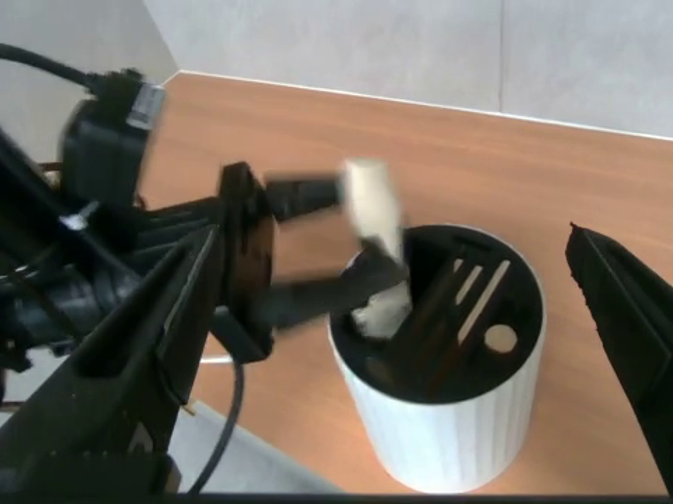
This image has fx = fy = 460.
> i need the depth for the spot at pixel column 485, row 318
About 298 mm.
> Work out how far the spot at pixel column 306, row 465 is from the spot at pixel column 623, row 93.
Just about 605 mm.
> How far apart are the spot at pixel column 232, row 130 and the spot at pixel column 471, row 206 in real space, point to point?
Looks like 522 mm.
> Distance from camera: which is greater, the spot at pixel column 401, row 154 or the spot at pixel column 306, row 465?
The spot at pixel column 401, row 154 is the farther one.
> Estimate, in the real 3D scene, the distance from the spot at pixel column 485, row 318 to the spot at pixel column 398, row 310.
58 mm or so.
